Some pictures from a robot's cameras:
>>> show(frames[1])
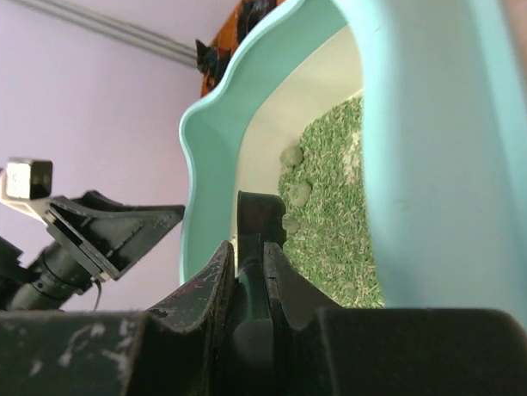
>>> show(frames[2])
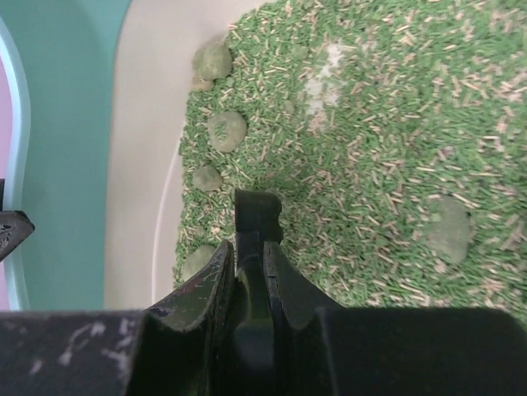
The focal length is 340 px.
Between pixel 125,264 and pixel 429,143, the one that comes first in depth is pixel 429,143.
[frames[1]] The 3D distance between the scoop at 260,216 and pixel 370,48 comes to 100 millimetres.
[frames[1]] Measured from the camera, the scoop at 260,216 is 182 millimetres away.
